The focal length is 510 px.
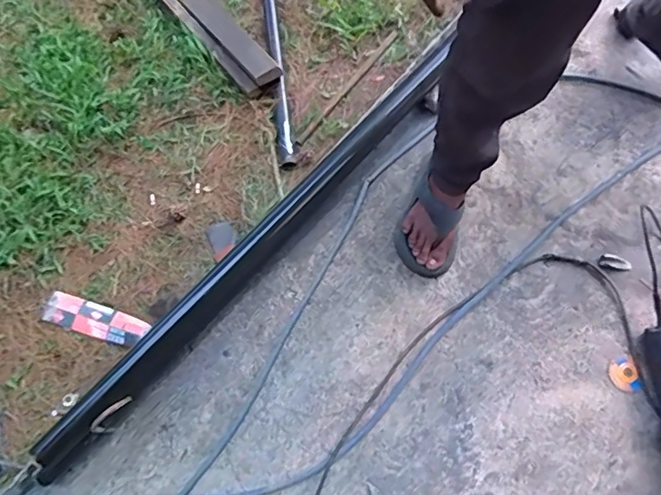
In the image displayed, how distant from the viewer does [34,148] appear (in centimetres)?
154.9

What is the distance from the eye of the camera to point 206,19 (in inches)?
66.48

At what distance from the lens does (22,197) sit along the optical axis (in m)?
1.487

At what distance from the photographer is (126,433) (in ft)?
2.781

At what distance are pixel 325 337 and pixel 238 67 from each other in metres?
1.069

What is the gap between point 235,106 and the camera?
157.3cm

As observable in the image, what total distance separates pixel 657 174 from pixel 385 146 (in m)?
0.533

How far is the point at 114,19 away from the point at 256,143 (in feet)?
2.334

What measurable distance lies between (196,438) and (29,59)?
148.4 centimetres

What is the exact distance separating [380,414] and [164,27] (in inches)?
57.50

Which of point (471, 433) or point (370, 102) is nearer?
point (471, 433)

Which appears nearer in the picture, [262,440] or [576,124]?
[262,440]

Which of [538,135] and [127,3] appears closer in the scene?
[538,135]

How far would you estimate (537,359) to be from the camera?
88.2 cm

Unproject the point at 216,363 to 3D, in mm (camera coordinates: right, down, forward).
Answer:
(-197, 202, 878)

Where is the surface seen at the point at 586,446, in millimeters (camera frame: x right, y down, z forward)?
(427, 333, 845)

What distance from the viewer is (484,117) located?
0.627 m

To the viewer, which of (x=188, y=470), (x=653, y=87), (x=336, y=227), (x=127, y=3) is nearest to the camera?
(x=188, y=470)

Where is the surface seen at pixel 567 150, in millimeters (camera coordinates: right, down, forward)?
(469, -193, 1002)

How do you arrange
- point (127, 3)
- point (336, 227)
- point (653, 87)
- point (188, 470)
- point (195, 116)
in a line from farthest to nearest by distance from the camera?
point (127, 3) > point (195, 116) > point (653, 87) > point (336, 227) > point (188, 470)

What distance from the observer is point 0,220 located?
1474 mm

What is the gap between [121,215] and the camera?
1.478m

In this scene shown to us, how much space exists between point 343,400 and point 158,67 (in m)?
1.280
